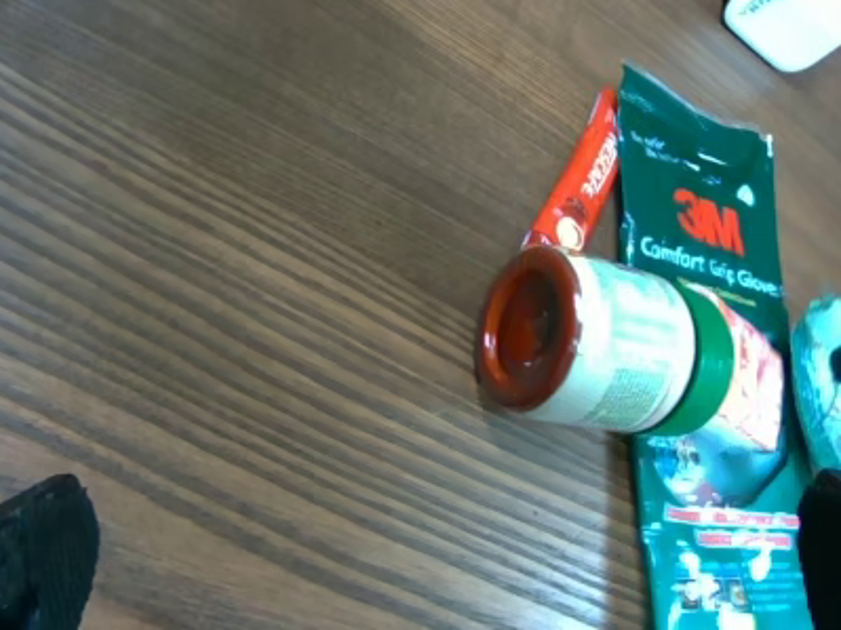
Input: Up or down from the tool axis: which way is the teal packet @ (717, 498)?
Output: Move down.
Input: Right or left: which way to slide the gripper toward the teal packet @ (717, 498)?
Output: Right for the teal packet @ (717, 498).
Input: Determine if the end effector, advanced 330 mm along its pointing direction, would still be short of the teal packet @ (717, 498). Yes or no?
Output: no
